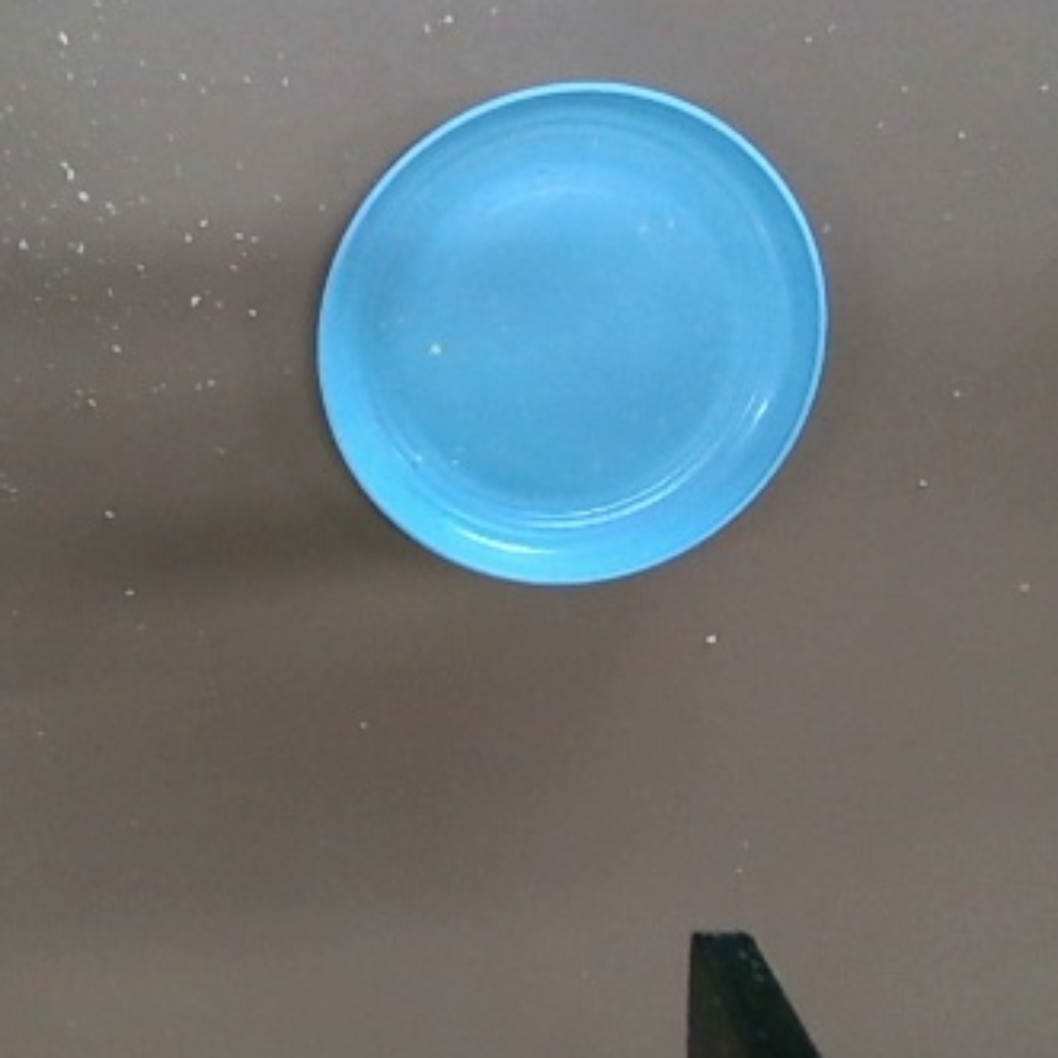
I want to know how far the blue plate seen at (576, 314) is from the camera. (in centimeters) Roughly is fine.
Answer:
Around 49 centimeters.
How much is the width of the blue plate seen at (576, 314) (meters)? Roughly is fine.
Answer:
0.20 meters
